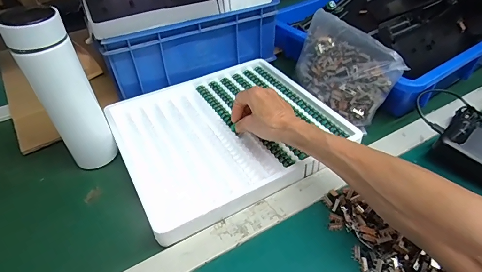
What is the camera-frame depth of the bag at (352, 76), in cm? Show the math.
Edges: (307, 30), (390, 90)
Actual size across the view: about 16.9 cm
Size in pixels = sqrt((390 - 307)^2 + (90 - 30)^2) = 102 px
Focal length: about 320 px
Distance = focal length * actual size / size in pixels = 320 * 16.9 / 102 = 53.0 cm
